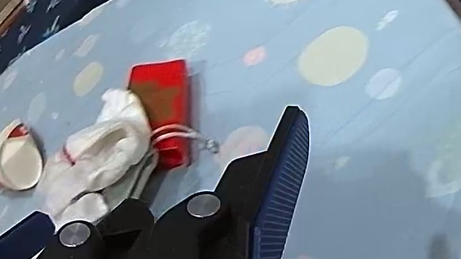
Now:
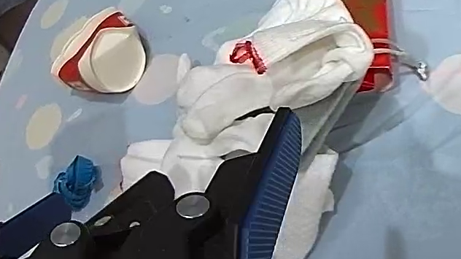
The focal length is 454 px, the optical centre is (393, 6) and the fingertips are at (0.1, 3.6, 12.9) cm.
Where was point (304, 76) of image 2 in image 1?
[100, 165]
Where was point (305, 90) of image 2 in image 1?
[99, 176]
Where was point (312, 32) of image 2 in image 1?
[101, 130]
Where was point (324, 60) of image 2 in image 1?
[111, 151]
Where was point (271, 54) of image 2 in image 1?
[76, 151]
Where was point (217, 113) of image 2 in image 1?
[60, 197]
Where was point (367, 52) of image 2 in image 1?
[136, 140]
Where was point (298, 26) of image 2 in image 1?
[96, 126]
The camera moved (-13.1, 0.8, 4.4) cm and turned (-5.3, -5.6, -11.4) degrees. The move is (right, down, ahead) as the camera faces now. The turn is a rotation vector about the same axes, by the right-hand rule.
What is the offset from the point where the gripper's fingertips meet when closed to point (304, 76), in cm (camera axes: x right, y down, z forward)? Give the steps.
In image 1: (100, 165)
Lens distortion: too large to triangulate
Estimated depth: about 20.6 cm
Right of the camera = (x - centre x) * depth / focal length = (304 - 393) * 20.6 / 454 = -4.0 cm
Down from the camera = (y - centre y) * depth / focal length = (76 - 6) * 20.6 / 454 = 3.2 cm
Offset = (right, down, depth) - fingertips = (-4.0, 3.2, 20.6) - (0.1, 3.6, 12.9) = (-4.1, -0.4, 7.7) cm
Would closing now pinch that exact spot? no
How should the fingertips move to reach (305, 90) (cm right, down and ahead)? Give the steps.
In image 1: (99, 176)
Lens distortion: too large to triangulate
Estimated depth: about 20.4 cm
Right of the camera: about -4.1 cm
Down from the camera: about 3.9 cm
Offset = (right, down, depth) - fingertips = (-4.1, 3.9, 20.4) - (0.1, 3.6, 12.9) = (-4.2, 0.3, 7.5) cm
Would closing now pinch that exact spot? no
